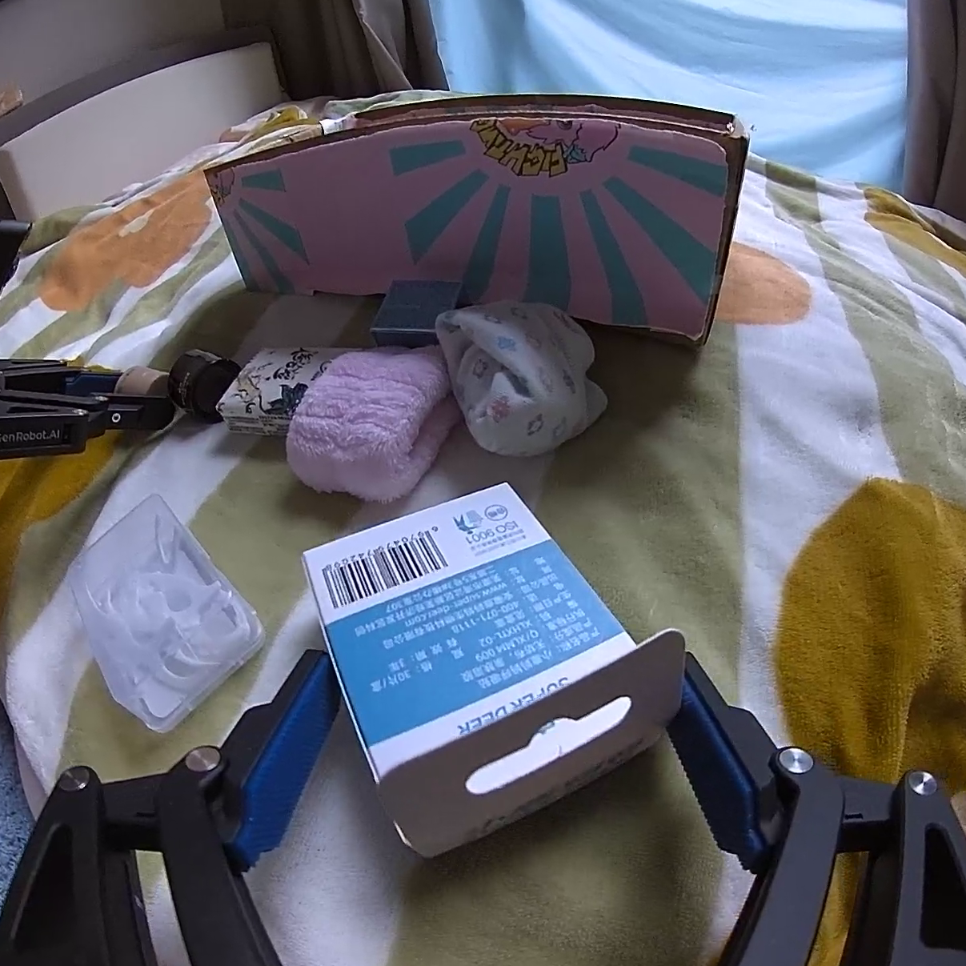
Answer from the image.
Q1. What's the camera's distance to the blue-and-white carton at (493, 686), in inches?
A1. It's roughly 3.8 in from the lens.

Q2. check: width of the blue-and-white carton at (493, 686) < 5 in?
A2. yes

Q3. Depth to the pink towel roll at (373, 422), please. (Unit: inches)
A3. I'd estimate 6.4 in.

